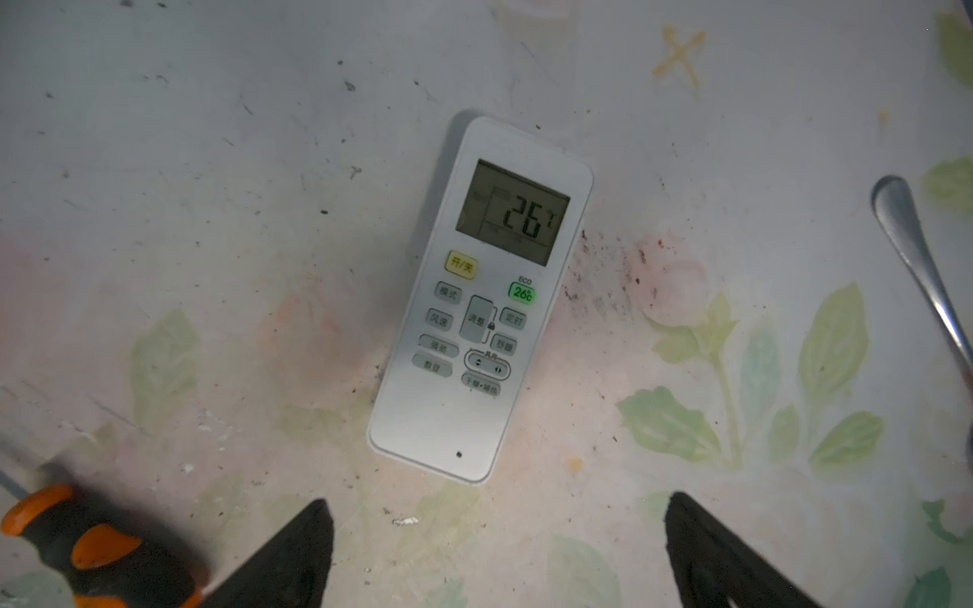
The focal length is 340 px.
- In this view, is the white remote control located to the left of the fingertips? Write 1 for yes and 0 for no.
- 0
- Gripper needs to line up with the slim white casing. Right or left?
- Left.
- From the slim white casing, which vertical direction in the image leads to the white remote control? Say up or down.
- Up.
- Would the fingertips go beyond being level with the slim white casing if the gripper moved 3 centimetres the way it points? Write 1 for yes and 0 for no.
- 0
- Advancing 23 centimetres: do the gripper fingertips pass the white remote control? Write 1 for yes and 0 for no.
- 1
